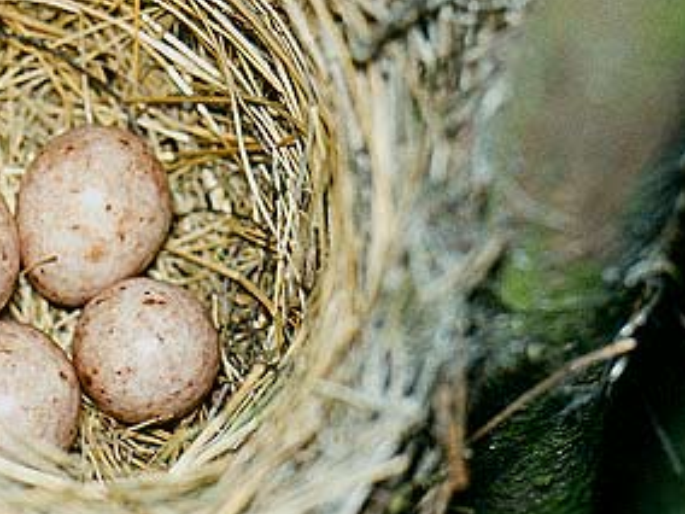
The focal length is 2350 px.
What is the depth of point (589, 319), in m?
0.184
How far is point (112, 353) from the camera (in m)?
0.237
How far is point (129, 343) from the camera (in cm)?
23.6
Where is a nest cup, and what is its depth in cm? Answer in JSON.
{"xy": [47, 59], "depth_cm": 25.1}
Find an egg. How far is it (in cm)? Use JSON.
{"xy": [90, 213], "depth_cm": 24.0}
